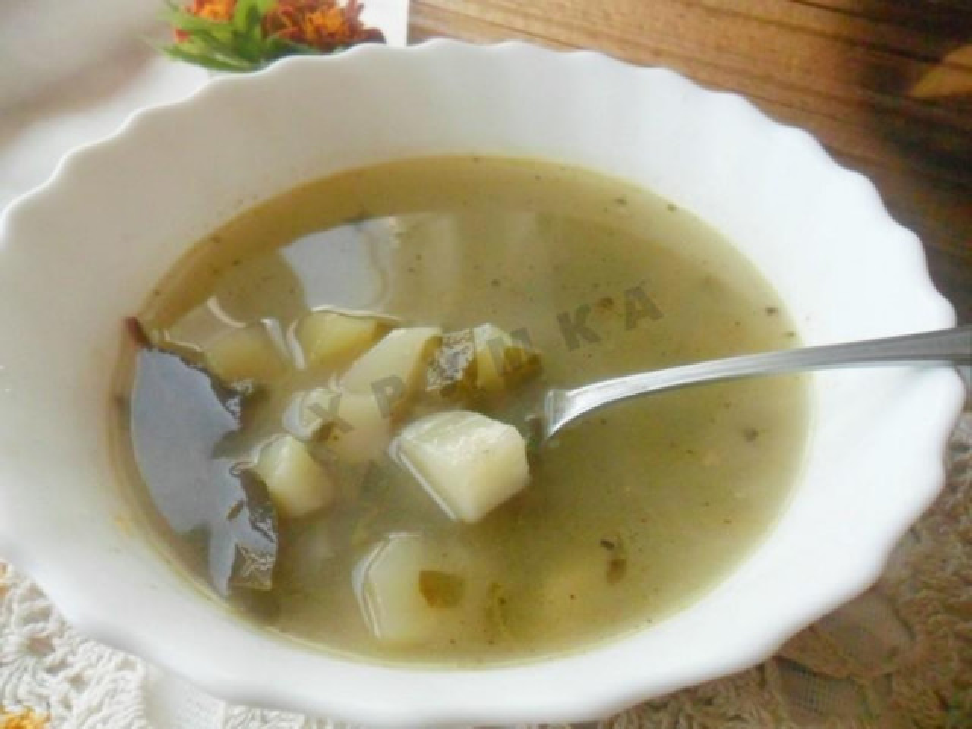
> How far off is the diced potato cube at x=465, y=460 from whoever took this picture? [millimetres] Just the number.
277
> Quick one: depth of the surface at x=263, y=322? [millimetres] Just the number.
311
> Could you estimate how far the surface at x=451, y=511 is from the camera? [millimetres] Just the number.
280
